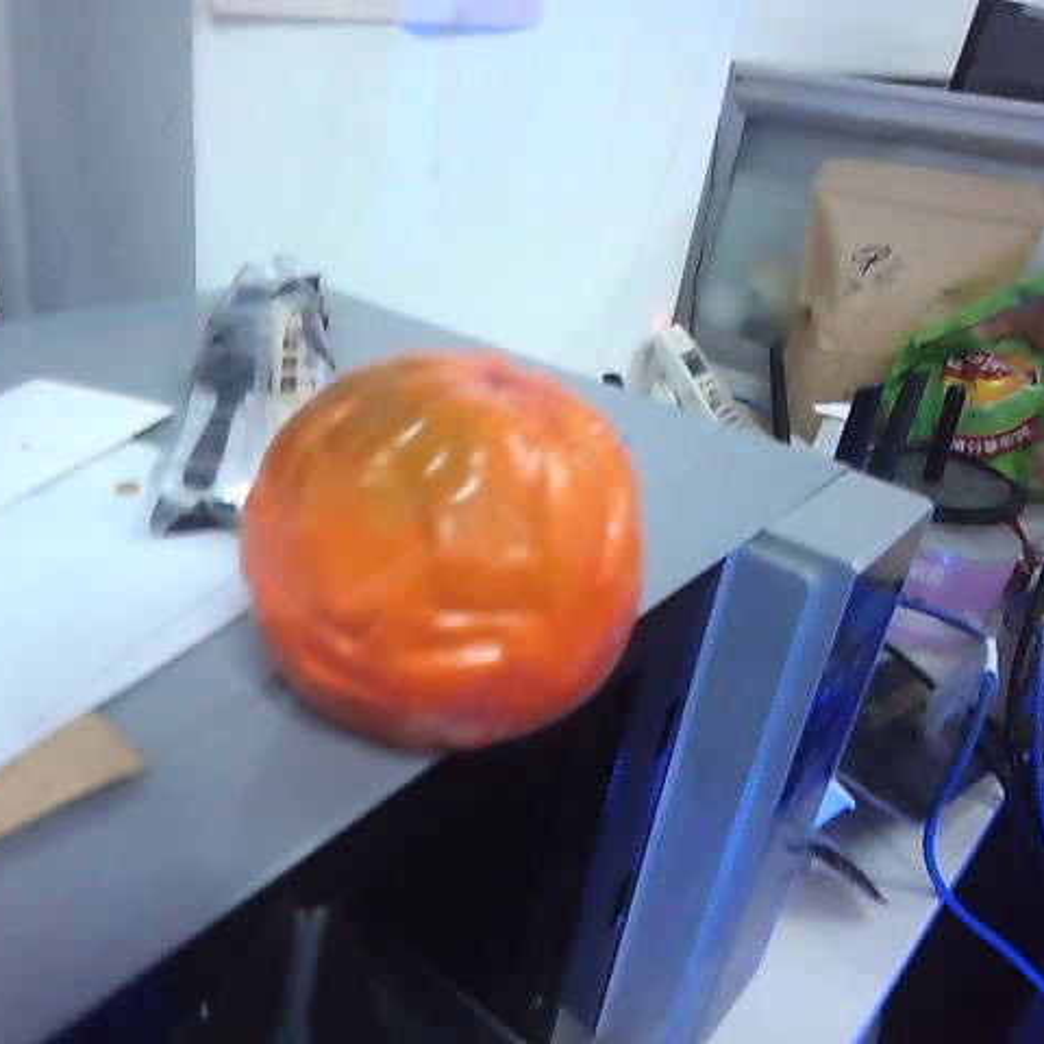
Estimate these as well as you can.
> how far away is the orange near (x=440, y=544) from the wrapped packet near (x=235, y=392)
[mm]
Approx. 197 mm
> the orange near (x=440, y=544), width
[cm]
Approx. 7.4 cm
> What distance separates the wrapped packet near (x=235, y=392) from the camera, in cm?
Approx. 34.0 cm
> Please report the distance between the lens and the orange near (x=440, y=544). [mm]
Approx. 160 mm
